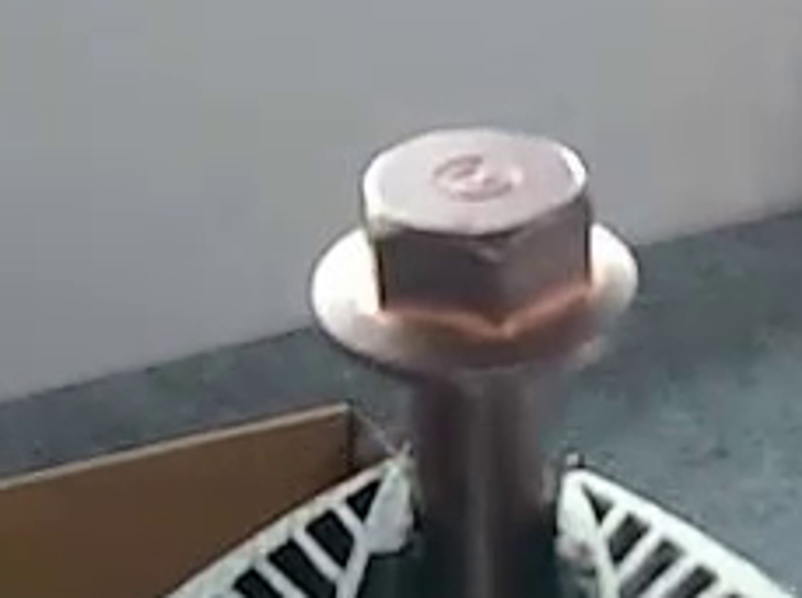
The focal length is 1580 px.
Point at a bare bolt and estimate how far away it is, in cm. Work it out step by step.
Pixel: (474, 215)
Endpoints: (365, 229), (590, 229)
Apparent size = 590 - 365 = 225 px
Real size ~ 1.4 cm
Depth = focal length * real size / apparent size = 1580 * 1.4 / 225 = 9.8 cm
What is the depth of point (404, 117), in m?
0.587
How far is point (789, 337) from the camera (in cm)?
60.8
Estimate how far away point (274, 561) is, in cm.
11.6
